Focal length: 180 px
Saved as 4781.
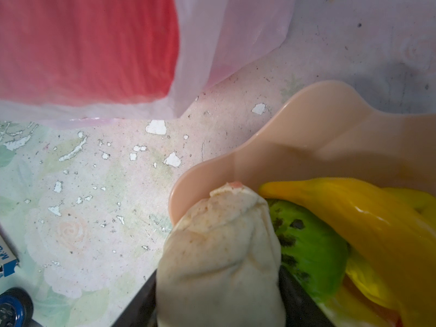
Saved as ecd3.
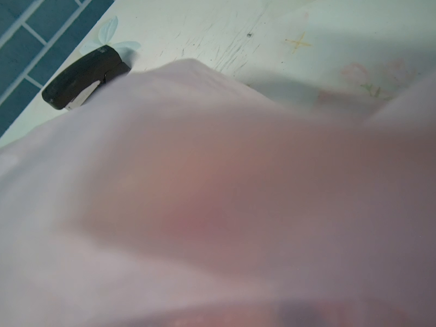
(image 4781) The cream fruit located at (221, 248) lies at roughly 2.9 inches from the camera.
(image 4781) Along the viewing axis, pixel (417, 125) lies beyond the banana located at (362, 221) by 0.9 inches.
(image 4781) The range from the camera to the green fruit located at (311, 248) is 3.8 inches.
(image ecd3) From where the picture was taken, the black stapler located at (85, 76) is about 8.5 inches away.
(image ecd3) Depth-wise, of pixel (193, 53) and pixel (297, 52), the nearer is pixel (297, 52).
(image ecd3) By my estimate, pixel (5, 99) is 12.0 inches from the camera.
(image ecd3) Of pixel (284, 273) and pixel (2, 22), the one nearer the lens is pixel (284, 273).
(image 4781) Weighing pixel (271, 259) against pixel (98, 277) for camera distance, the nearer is pixel (271, 259).
